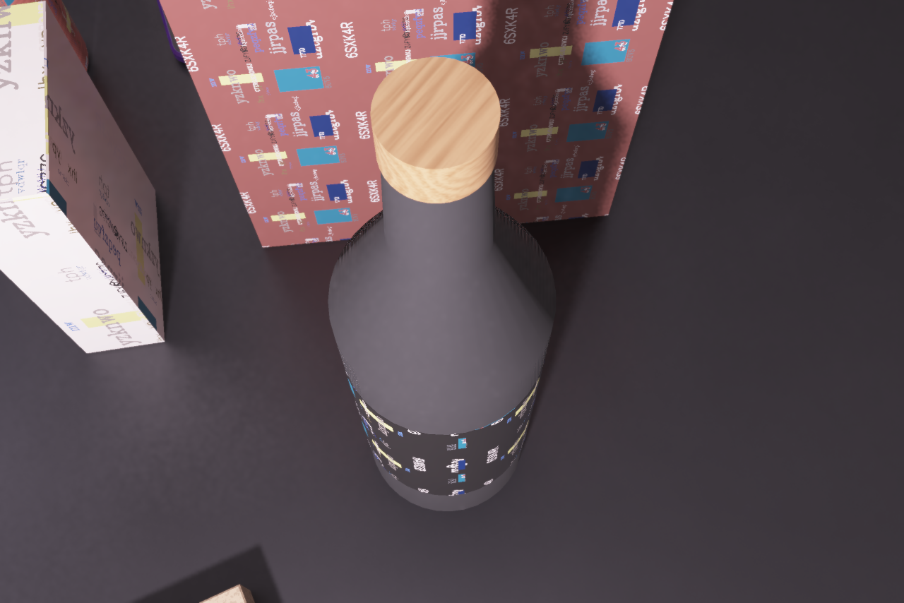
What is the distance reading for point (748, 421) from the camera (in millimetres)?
522

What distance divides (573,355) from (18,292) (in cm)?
29.3

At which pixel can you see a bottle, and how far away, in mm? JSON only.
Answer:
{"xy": [441, 295], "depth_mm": 297}

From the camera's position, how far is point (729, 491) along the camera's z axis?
20.04 inches

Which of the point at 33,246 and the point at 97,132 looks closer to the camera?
the point at 33,246

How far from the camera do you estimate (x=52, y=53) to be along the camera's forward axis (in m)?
0.417

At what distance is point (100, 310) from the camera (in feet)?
1.604

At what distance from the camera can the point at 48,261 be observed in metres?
0.435

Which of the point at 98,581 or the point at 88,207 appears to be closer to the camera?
the point at 88,207

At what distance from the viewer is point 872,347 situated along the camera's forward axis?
0.536 meters

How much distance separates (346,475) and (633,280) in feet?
0.592

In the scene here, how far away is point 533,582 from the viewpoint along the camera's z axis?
494mm

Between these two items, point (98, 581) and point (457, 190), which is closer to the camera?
point (457, 190)

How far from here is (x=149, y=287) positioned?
52.3cm

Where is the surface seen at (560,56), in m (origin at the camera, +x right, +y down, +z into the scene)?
(0.044, -0.099, 0.420)

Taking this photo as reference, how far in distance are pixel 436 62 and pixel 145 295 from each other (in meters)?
0.310

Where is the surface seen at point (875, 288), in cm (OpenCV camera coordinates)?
(22.3, -0.7, 54.8)

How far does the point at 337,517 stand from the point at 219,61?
0.740 ft
